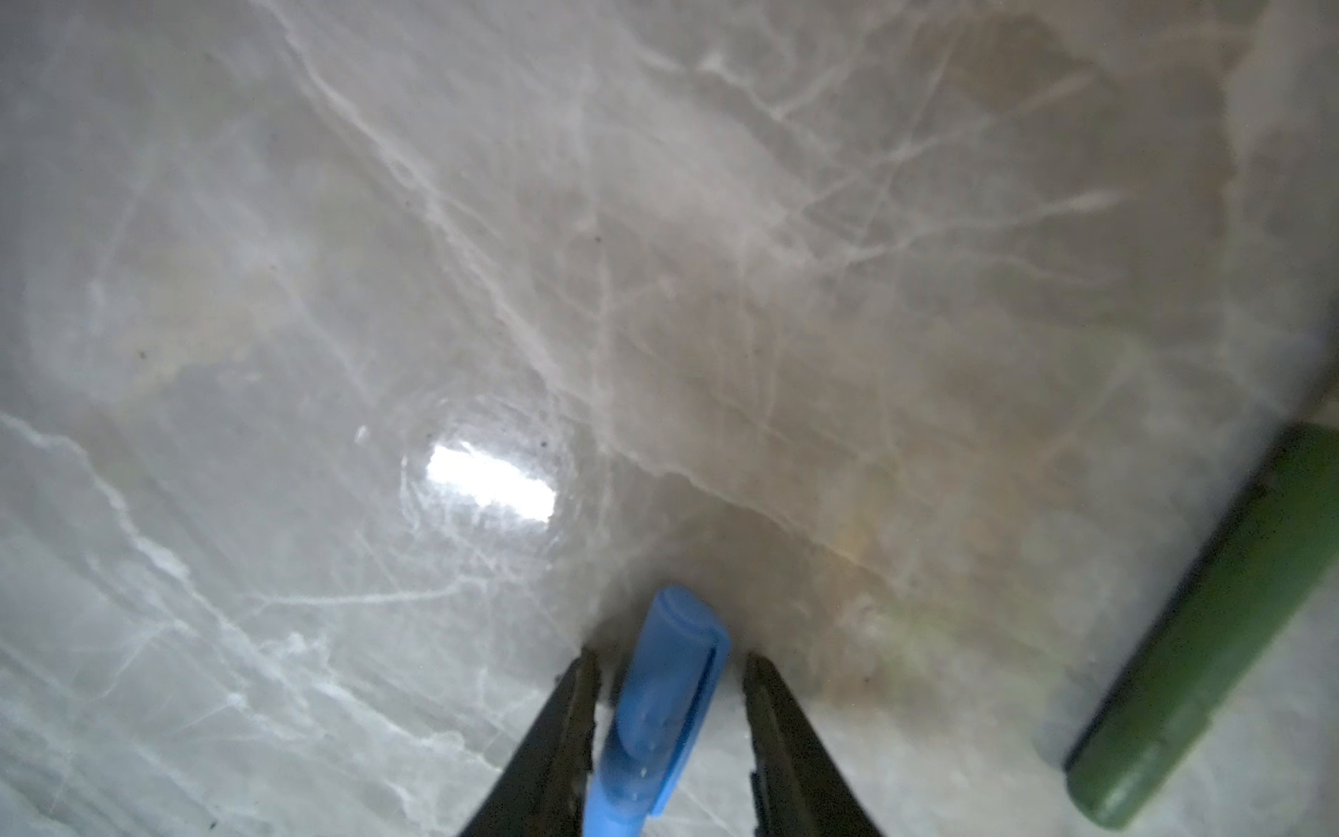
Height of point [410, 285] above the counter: 0.000m
